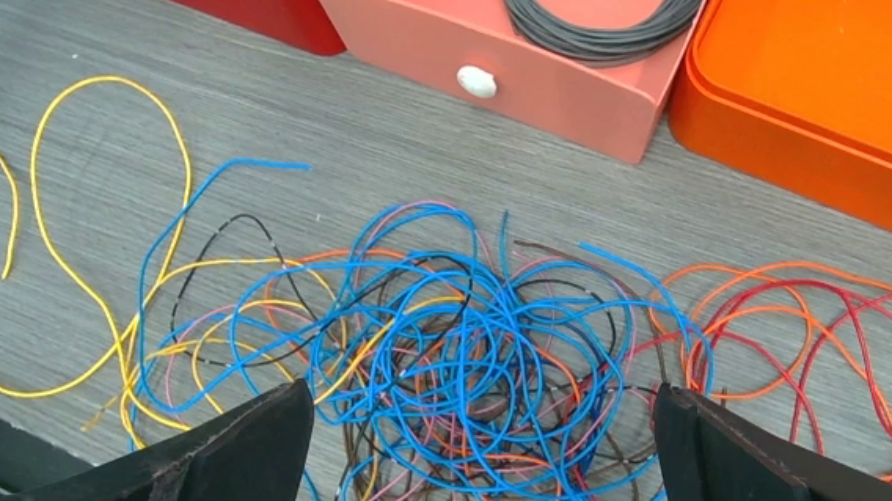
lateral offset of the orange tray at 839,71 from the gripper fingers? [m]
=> 0.188 metres to the right
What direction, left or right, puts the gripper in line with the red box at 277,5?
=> left
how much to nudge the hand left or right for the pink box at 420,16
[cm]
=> 3.3 centimetres to the left
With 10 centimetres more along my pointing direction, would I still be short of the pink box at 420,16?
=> yes
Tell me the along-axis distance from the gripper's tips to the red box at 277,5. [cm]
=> 26.3 centimetres
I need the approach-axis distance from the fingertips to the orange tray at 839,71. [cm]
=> 23.6 centimetres
